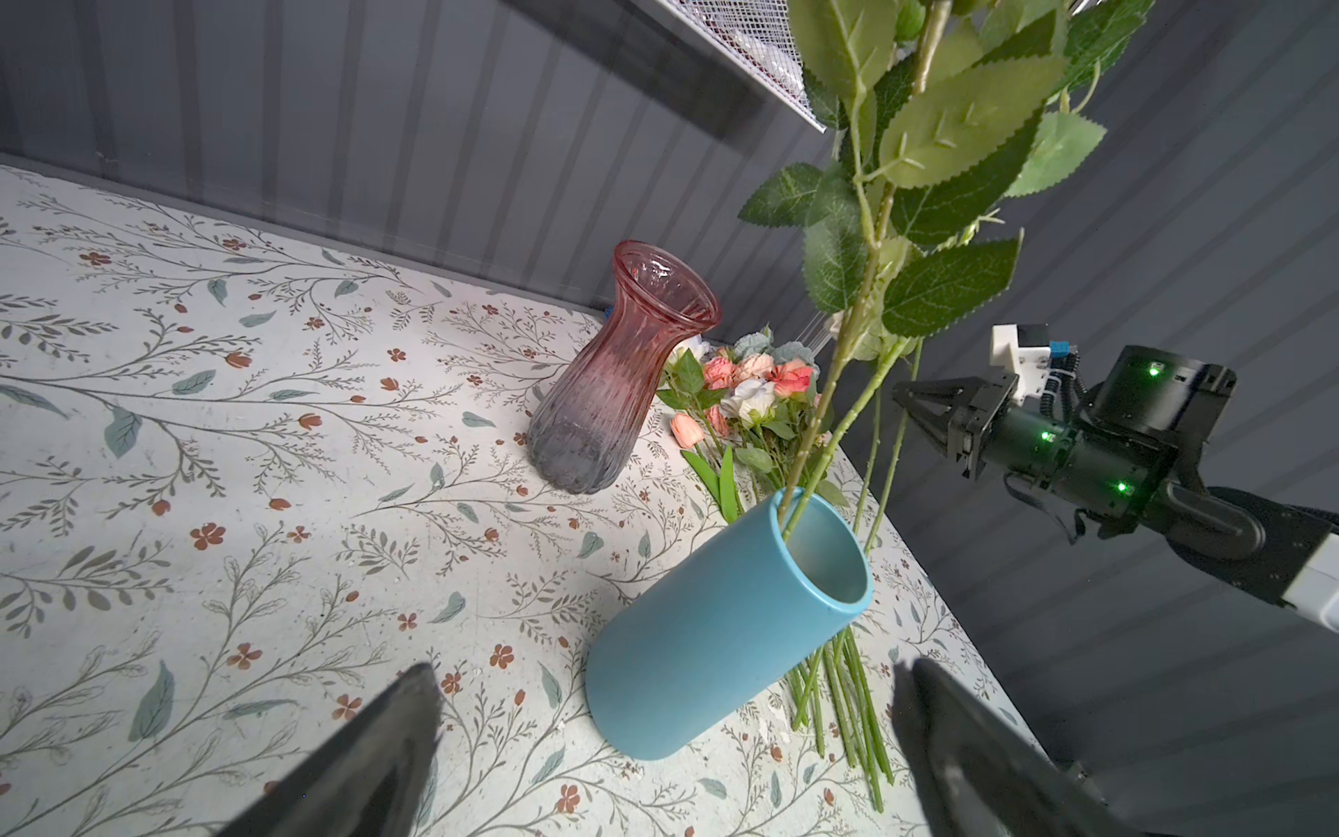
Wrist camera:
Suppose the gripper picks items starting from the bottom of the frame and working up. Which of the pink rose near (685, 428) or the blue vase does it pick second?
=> The pink rose
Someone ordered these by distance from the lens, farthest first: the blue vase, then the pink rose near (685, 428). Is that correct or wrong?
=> Wrong
